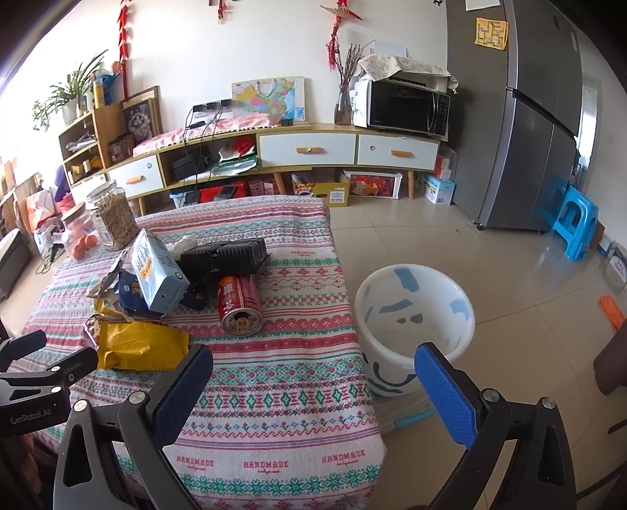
Prompt: What is the depth value of the floor at (470, 243)? [cm]
Response: 98.6

Prompt: How far does the camera sit from the white bin at (415, 325)? [cm]
Response: 45.3

Prompt: What's the length of the vector from the floor at (470, 243) to the white bin at (415, 325)? [cm]
Response: 80.6

Prompt: Along the viewing direction, how far away is point (202, 240)? [cm]
Response: 42.5

Prompt: Camera distance of point (426, 248)? [cm]
Response: 94.0

